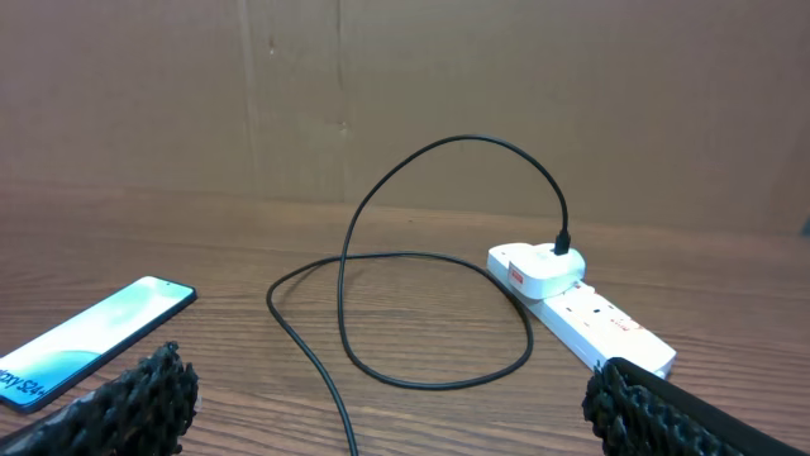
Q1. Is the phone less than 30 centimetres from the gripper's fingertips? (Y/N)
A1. N

